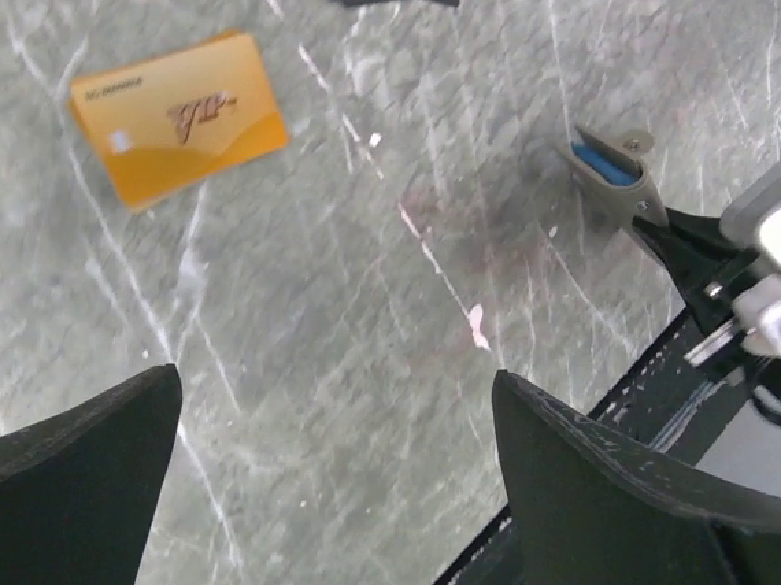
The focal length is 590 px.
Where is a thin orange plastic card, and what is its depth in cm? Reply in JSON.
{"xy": [177, 114], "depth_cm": 27.0}
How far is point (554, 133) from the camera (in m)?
0.38
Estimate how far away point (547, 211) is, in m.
0.39
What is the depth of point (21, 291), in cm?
26.1
